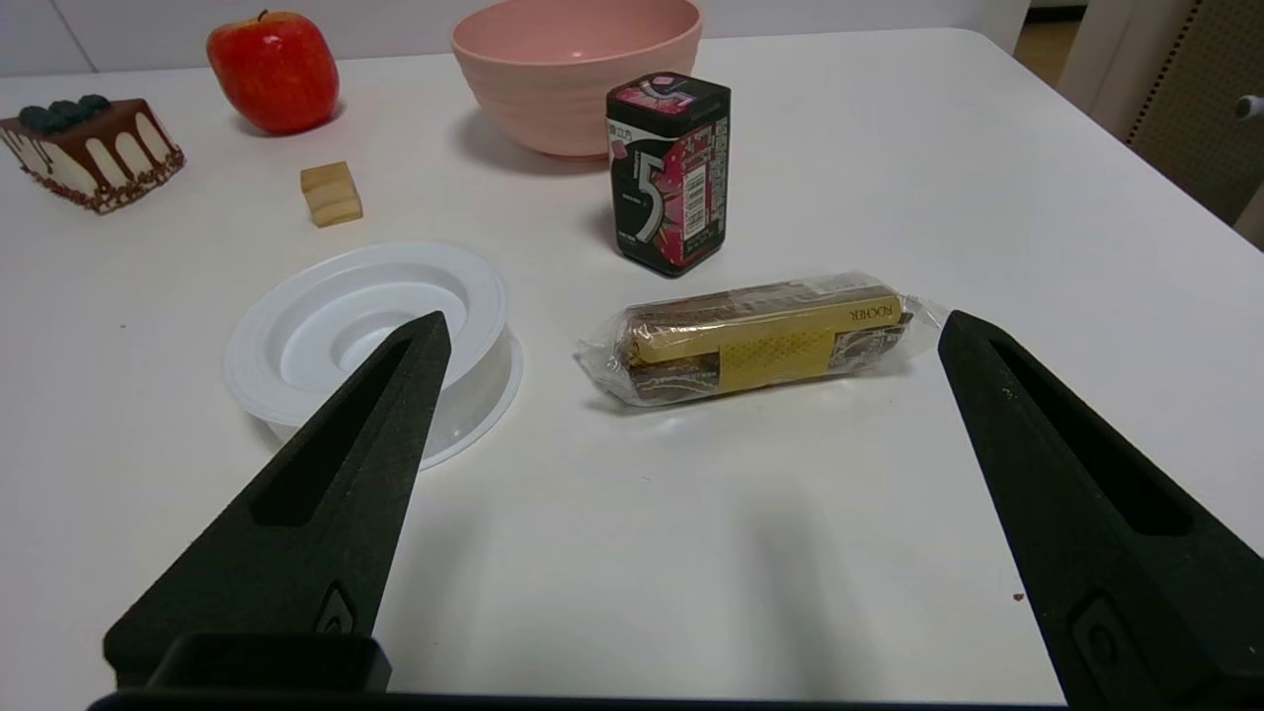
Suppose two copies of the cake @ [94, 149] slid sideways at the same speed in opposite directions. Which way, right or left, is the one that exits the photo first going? left
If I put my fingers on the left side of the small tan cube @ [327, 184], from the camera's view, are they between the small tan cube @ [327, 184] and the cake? yes
